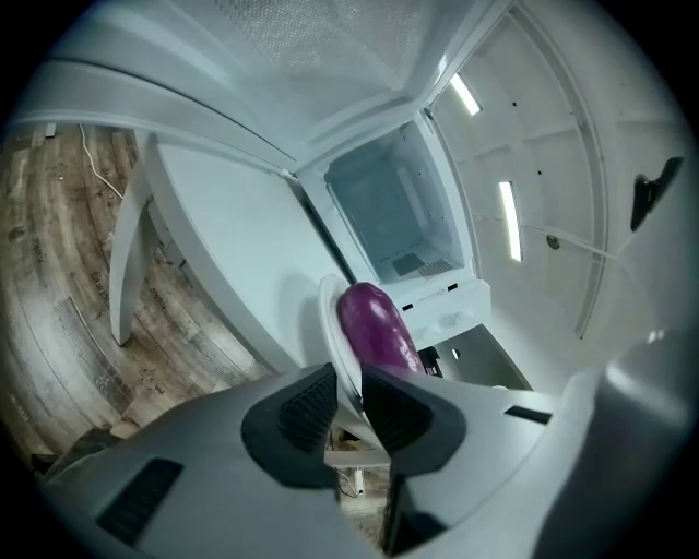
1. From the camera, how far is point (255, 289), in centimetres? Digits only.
9.6
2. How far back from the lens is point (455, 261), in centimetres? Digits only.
30.8
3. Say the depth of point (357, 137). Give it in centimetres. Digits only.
19.2
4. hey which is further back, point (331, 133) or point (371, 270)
point (371, 270)
